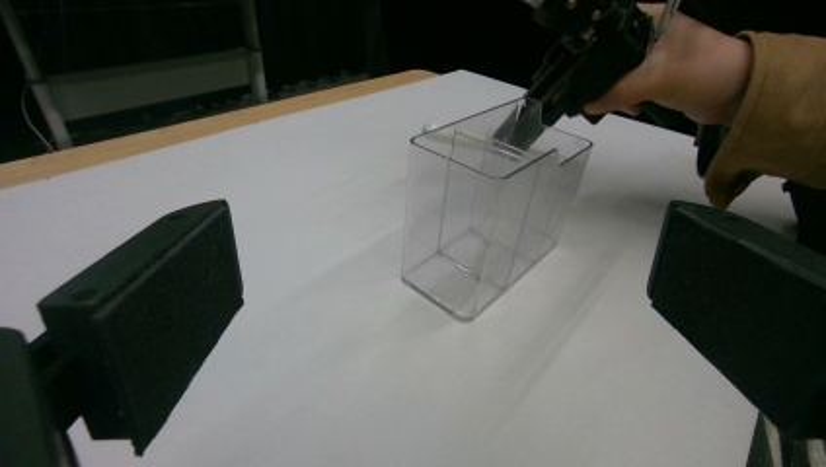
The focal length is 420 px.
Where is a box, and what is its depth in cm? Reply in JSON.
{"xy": [491, 189], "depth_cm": 21.2}
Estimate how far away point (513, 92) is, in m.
0.67
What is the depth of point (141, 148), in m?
0.46
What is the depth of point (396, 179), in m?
0.41
